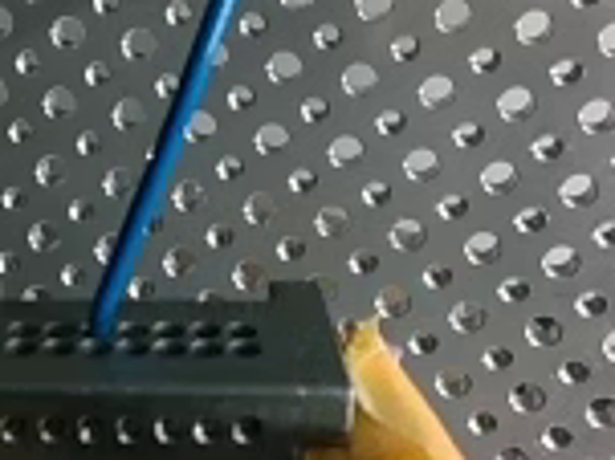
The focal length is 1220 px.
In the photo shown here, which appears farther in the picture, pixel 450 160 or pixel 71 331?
pixel 450 160

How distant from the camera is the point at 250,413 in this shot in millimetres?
117

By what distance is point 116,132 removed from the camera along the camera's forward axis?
33.5 centimetres

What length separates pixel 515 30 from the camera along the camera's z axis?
1.060 feet

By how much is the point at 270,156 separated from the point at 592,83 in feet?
0.27

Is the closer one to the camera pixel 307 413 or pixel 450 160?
pixel 307 413

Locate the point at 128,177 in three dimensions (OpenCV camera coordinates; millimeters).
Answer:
(-50, -15, 340)

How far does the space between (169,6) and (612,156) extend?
0.12 metres

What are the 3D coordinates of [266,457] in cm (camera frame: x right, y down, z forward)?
(-0.4, 2.2, 11.9)

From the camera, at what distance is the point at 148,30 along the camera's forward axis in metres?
0.33

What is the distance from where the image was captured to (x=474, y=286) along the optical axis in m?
0.34

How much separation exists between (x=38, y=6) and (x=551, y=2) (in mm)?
133

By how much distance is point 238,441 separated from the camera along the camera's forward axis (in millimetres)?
118

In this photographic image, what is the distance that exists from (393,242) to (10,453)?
0.23m

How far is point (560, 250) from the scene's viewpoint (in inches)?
13.55

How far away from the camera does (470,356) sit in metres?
0.35
